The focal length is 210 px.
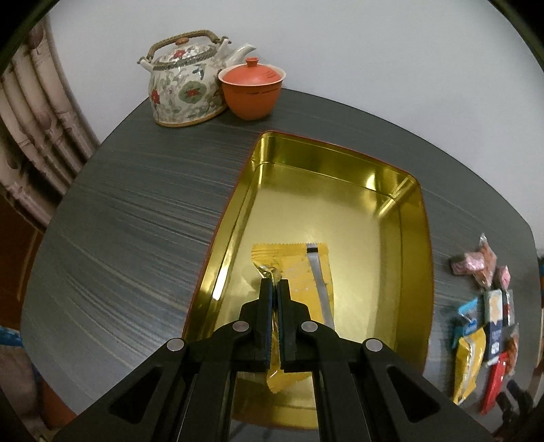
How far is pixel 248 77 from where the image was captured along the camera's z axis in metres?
0.209

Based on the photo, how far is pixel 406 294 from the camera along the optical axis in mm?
166

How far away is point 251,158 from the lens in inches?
6.97

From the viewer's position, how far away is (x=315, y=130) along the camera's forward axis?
276 millimetres

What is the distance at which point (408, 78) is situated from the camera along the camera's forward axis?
225 millimetres

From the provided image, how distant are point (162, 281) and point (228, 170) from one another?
0.139m

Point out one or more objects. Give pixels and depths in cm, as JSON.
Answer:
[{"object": "yellow foil snack packet", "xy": [292, 271], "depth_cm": 15.8}, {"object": "gold-lined tin", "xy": [412, 210], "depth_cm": 18.5}]

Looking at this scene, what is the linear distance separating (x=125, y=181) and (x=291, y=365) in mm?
271

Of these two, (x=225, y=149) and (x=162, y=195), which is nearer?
(x=162, y=195)

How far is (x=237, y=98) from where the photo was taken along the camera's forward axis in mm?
227

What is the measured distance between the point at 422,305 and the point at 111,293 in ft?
0.954

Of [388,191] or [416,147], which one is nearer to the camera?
[388,191]

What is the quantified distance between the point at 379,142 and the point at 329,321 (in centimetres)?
28.0

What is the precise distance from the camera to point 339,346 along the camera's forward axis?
0.066 metres

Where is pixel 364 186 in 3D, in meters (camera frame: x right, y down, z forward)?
(0.109, -0.052, 0.226)

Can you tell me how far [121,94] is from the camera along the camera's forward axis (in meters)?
0.310

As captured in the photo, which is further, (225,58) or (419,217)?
(225,58)

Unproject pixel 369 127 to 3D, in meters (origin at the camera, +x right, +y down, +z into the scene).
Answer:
(0.164, -0.174, 0.296)
